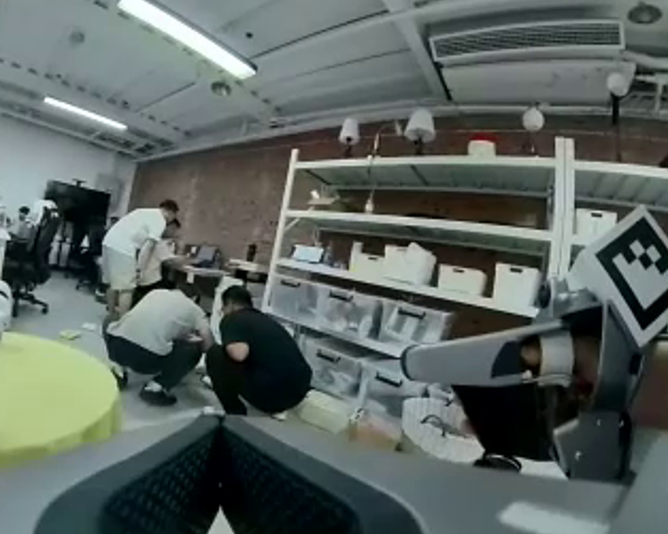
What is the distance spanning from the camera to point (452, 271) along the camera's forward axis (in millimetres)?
2060

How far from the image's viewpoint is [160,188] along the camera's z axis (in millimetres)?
4738

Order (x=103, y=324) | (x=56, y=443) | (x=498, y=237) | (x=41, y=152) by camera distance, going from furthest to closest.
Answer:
(x=41, y=152)
(x=103, y=324)
(x=498, y=237)
(x=56, y=443)

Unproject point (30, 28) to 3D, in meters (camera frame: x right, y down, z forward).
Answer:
(-2.691, -2.439, 1.715)

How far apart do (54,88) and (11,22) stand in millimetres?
1360

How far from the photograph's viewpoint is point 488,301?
6.565 feet

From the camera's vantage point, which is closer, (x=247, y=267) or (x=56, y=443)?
(x=56, y=443)

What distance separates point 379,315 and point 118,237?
88.34 inches

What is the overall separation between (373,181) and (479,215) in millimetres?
908

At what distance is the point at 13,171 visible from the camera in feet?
9.877

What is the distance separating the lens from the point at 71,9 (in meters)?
1.531

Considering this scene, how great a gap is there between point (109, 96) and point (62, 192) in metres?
1.762

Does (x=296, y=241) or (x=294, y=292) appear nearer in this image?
(x=294, y=292)

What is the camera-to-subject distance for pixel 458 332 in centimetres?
251.0

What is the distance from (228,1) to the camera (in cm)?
192.1

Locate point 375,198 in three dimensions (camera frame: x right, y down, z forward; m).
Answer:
(0.385, -0.609, 2.989)

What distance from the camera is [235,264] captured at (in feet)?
10.509

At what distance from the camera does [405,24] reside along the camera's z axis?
1.913 metres

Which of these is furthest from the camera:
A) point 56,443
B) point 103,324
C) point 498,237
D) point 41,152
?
point 41,152

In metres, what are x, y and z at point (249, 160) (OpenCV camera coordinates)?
(-1.018, -1.380, 3.909)

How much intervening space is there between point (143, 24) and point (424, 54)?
7.752ft

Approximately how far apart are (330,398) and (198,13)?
315.4 cm
